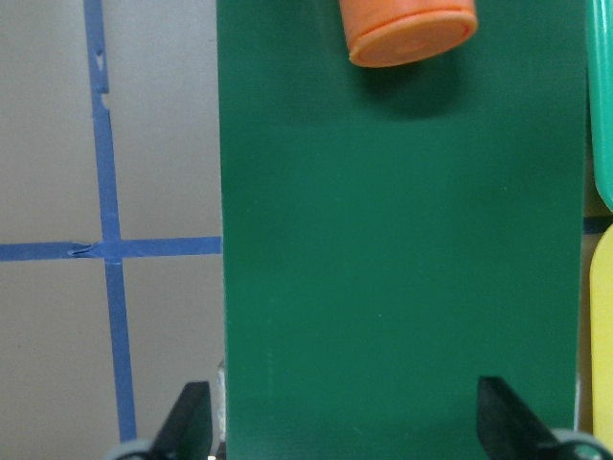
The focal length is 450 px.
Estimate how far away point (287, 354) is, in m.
0.186
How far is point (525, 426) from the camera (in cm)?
11.4
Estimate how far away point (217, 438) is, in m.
0.214
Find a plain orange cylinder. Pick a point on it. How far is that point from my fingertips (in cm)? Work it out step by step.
Where the fingertips would meet: at (341, 390), depth ~ 16.0 cm
Plain orange cylinder: at (388, 33), depth ~ 14.9 cm
Forward = object depth - fingertip depth = 14.9 - 16.0 = -1.1 cm
Right of the fingertips ~ 1.5 cm
Down from the fingertips ~ -12.3 cm
Straight-line distance = sqrt(forward**2 + right**2 + down**2) = sqrt((-1.1)**2 + 1.5**2 + (-12.3)**2) = 12.4 cm
